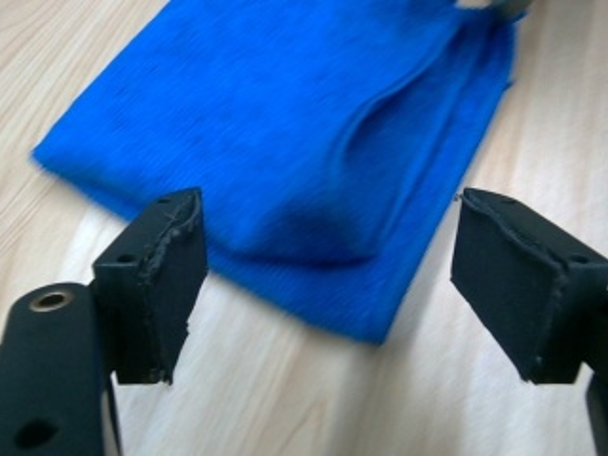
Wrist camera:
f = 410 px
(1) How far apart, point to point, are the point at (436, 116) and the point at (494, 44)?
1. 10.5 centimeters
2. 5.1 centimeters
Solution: 2
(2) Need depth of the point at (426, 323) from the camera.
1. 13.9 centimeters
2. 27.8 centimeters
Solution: 1
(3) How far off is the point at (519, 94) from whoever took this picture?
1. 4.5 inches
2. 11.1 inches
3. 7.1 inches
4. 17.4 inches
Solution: 3
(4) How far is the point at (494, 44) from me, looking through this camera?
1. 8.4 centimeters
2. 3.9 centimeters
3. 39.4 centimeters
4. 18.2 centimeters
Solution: 4
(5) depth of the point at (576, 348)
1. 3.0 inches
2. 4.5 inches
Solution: 1
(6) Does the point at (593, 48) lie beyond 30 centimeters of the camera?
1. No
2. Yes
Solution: 1
